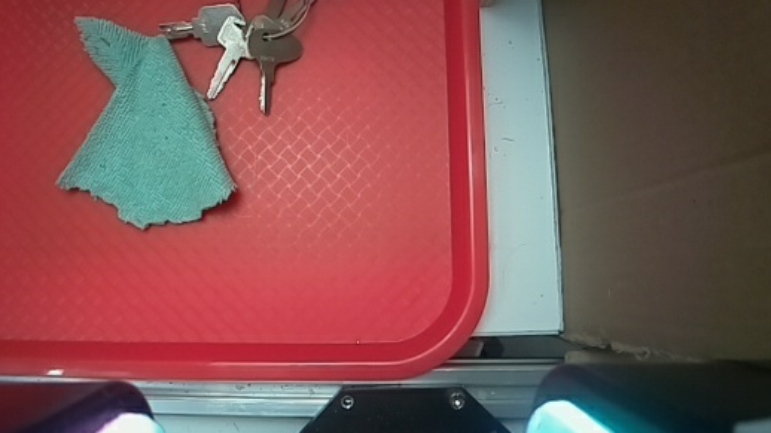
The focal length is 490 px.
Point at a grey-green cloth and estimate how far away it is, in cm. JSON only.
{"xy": [149, 159], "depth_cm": 30.5}
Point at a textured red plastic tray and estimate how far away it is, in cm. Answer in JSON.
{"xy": [341, 268], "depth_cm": 30.0}
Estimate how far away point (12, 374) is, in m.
0.284
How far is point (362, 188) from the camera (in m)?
0.305
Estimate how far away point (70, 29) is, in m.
0.319
